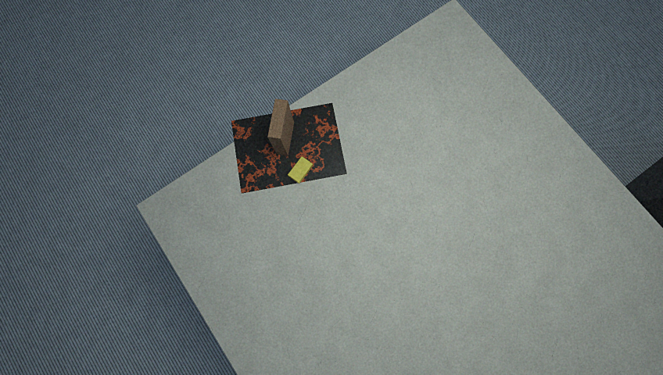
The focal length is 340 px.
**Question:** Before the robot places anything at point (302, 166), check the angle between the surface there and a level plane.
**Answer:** Around 0°

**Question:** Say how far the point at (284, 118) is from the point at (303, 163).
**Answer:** Around 0.151 m

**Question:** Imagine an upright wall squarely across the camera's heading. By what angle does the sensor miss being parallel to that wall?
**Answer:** Around 78°

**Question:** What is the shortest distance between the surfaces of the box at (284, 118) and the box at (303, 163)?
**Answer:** Around 0.036 m

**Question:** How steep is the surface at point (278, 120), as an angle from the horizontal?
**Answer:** Around 1°

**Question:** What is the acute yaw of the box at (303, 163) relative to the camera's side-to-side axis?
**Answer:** Around 54°

